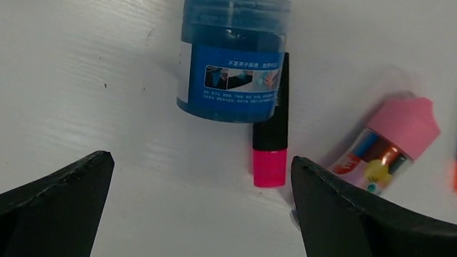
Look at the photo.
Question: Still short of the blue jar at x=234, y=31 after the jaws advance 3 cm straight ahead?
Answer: Yes.

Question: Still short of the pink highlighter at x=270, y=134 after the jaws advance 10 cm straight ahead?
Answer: No.

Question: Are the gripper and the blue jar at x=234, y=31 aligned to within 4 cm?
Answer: Yes.

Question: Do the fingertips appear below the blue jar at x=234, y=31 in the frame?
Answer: Yes.

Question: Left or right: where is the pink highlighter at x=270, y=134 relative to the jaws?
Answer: Right.

